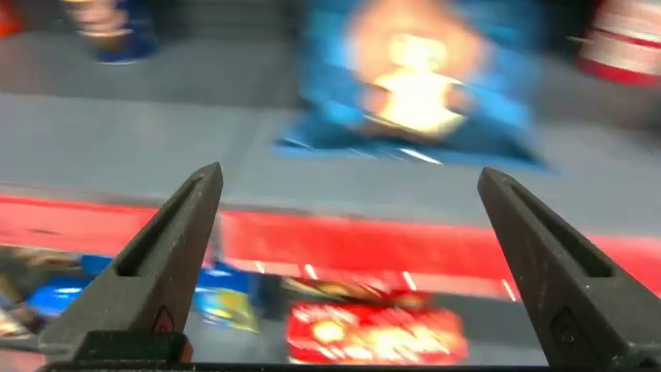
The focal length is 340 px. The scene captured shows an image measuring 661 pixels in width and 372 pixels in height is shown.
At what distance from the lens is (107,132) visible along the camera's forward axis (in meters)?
0.298

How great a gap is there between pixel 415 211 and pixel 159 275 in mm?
188

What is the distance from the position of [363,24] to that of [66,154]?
25.5 centimetres

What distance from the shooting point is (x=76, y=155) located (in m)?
0.275

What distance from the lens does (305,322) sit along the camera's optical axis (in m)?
0.479

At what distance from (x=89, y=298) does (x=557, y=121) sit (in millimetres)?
368

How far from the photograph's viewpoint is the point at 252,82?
1.200 ft

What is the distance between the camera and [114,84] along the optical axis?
1.173ft

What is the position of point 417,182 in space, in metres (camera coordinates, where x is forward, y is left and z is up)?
(0.259, -0.063, -0.001)

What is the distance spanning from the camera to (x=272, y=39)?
43.7 centimetres

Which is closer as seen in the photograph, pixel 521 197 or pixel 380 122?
pixel 521 197

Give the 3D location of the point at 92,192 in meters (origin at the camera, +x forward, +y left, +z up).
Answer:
(0.245, 0.174, -0.009)

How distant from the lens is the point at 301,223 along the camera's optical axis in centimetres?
23.6

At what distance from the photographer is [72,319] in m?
0.065

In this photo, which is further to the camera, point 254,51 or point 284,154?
point 254,51

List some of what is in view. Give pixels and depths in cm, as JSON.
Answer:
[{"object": "blue snack bag", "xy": [414, 84], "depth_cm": 23.2}]

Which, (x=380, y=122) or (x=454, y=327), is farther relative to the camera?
(x=454, y=327)

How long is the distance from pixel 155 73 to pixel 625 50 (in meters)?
0.490
